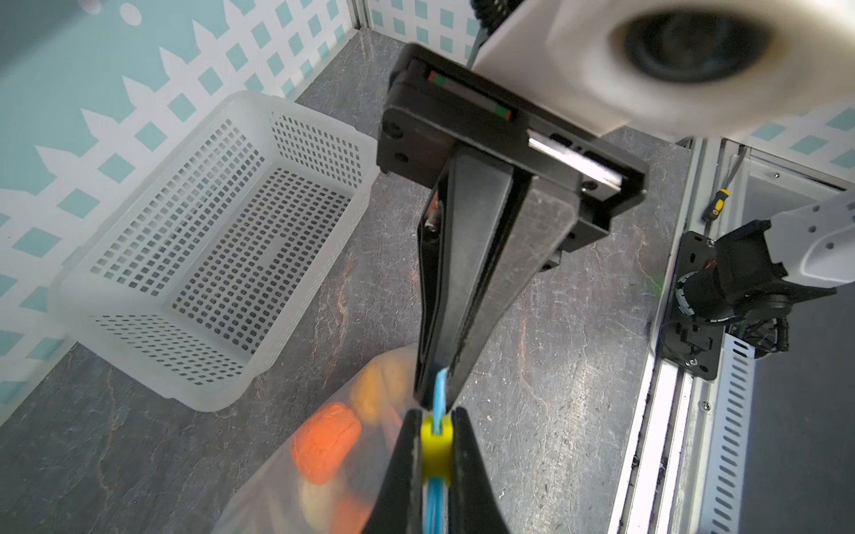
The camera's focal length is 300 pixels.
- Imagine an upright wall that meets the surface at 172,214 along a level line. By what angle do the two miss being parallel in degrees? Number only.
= 13
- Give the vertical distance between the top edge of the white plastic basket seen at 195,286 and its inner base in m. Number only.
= 0.100
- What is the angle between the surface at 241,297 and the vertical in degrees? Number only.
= 90
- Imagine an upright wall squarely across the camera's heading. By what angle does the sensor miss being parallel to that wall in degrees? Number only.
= 69
